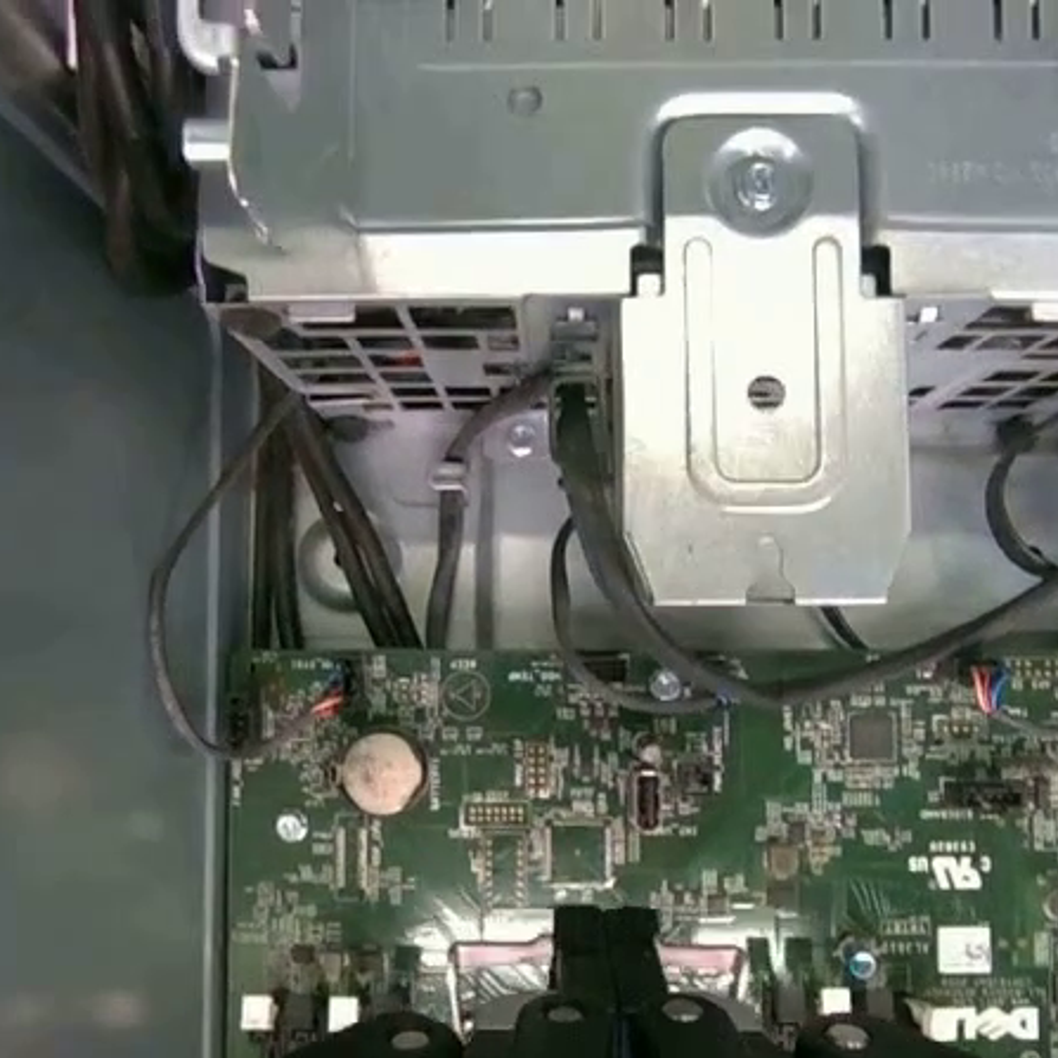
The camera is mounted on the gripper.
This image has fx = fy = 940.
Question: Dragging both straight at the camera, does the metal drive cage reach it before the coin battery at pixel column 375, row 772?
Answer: Yes

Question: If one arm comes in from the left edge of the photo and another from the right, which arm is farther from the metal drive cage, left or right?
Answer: Left

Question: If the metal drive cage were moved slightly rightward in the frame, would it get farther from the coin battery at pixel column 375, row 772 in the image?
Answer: Yes

